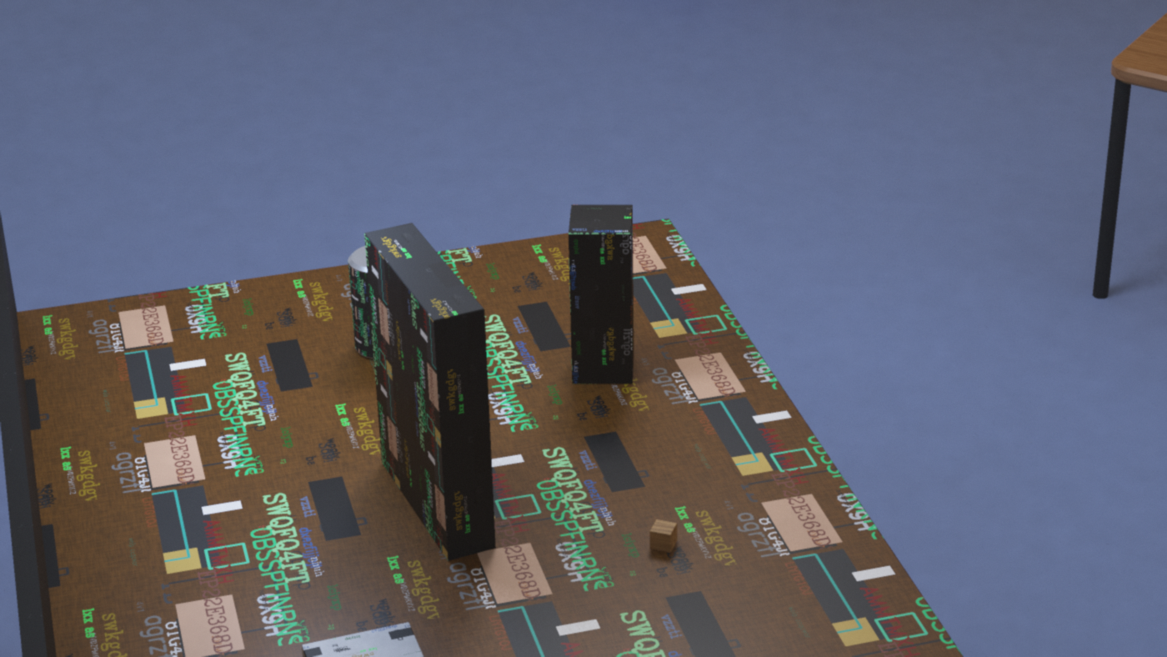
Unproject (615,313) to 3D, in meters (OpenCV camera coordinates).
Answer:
(0.036, -0.017, 2.537)

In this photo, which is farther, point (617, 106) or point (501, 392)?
point (617, 106)

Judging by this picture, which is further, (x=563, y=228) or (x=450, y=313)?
(x=563, y=228)

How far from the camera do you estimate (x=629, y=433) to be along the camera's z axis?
2.495 meters

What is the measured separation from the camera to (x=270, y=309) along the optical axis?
2.749 m

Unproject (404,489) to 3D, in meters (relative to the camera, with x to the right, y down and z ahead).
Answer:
(-0.188, 0.169, 2.389)

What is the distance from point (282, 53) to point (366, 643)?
325.2 centimetres

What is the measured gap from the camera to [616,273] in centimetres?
251.2

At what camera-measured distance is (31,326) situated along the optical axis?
107.28 inches

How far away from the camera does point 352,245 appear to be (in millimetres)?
4397

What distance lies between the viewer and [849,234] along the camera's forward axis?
4.397 m

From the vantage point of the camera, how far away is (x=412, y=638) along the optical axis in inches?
84.42

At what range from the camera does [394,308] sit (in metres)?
2.270

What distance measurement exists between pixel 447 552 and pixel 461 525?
1.28 inches

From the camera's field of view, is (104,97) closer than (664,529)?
No

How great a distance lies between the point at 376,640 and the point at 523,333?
2.061 feet

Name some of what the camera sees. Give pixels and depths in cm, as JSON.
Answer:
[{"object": "box", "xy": [601, 293], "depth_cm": 252.6}]

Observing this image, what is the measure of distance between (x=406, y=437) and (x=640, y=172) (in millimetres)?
2373
